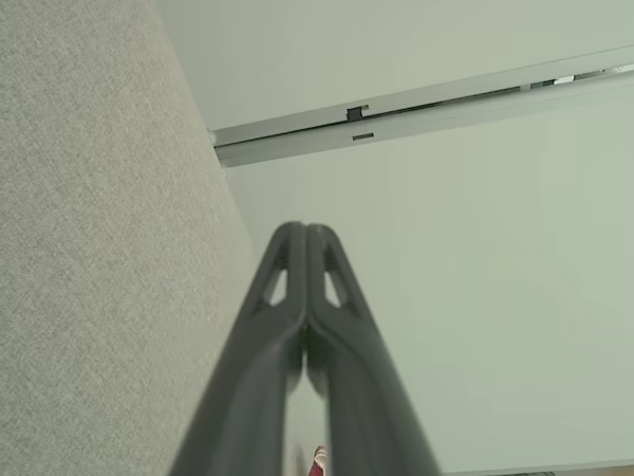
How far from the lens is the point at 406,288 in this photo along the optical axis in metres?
0.999

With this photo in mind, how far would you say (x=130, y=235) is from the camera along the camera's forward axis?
0.296 m

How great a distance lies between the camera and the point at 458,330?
1.051 meters

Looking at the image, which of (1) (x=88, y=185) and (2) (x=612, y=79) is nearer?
(1) (x=88, y=185)

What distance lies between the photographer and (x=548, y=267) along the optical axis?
945 mm

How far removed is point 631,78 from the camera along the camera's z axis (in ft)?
2.431

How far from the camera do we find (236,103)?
0.807m

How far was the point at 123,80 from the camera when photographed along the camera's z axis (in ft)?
1.015

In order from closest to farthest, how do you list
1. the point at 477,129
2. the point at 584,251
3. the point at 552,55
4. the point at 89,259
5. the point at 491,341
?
1. the point at 89,259
2. the point at 552,55
3. the point at 477,129
4. the point at 584,251
5. the point at 491,341

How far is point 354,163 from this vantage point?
33.73 inches

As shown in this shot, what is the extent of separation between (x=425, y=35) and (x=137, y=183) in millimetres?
560

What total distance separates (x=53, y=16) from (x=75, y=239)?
0.380ft

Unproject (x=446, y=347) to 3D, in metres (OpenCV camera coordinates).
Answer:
(0.264, 0.223, 1.081)

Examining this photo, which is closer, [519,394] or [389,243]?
[389,243]

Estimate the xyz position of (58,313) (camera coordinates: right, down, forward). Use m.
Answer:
(-0.120, 0.035, 0.231)

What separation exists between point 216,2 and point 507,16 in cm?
41.0

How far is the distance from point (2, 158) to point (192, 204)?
19.5cm

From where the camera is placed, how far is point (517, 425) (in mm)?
1194

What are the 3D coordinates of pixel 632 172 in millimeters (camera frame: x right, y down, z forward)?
(496, -103, 826)

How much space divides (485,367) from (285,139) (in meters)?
0.643

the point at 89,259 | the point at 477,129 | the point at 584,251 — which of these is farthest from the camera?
the point at 584,251

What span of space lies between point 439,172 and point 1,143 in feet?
2.414

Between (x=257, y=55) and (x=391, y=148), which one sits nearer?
(x=257, y=55)
